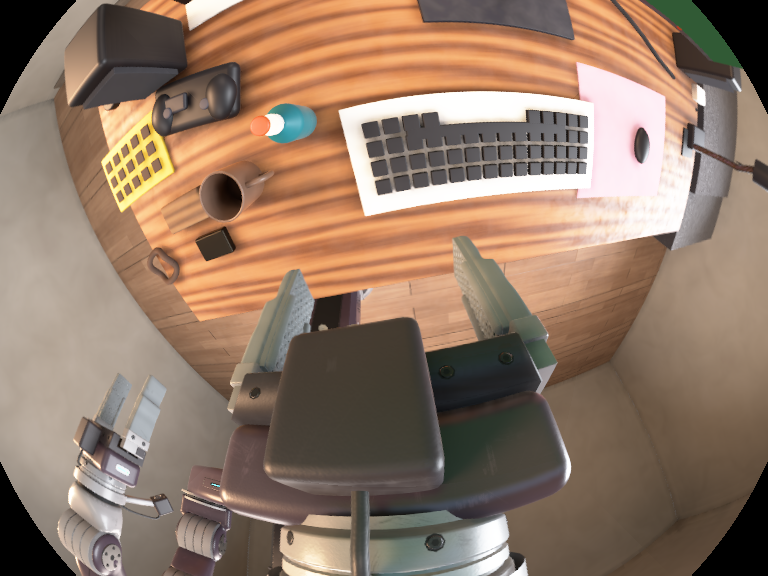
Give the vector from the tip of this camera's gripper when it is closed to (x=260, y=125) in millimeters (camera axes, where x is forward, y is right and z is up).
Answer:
(52, -128, 163)

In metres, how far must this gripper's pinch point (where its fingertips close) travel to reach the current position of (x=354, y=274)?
0.403

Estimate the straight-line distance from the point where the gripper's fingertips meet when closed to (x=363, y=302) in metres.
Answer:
1.443

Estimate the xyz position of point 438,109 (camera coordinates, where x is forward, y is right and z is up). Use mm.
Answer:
(340, 90, 294)

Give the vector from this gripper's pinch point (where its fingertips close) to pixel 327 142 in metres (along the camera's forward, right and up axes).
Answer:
(0.225, -0.094, 0.242)

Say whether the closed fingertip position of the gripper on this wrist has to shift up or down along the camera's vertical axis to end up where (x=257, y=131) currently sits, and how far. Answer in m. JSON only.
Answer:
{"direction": "up", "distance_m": 0.158}

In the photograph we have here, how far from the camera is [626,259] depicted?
1.476 meters

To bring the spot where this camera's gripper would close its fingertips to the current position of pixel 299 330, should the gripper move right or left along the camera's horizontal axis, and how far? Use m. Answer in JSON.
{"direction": "left", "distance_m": 0.044}

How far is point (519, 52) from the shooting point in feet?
0.887

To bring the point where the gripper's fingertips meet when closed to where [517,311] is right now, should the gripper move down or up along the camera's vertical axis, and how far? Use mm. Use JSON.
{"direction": "down", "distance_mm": 20}

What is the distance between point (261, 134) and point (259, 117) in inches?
0.79

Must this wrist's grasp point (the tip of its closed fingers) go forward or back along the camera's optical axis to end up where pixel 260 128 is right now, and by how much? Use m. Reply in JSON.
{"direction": "forward", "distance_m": 0.054}

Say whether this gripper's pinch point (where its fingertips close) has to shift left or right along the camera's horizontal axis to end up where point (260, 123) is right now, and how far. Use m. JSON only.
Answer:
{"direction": "left", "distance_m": 0.128}

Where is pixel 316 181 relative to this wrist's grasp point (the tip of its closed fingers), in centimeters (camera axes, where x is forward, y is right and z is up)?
(26.8, -12.0, 18.4)

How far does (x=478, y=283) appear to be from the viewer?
0.109 metres

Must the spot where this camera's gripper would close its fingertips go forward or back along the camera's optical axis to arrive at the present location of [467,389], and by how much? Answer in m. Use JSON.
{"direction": "back", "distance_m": 0.097}

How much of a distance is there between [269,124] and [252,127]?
2.0 cm

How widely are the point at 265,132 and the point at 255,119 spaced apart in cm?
2.0

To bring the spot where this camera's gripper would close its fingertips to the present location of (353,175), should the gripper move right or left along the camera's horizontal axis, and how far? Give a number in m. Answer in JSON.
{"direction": "left", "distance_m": 0.051}

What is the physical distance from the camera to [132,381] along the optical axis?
1256mm
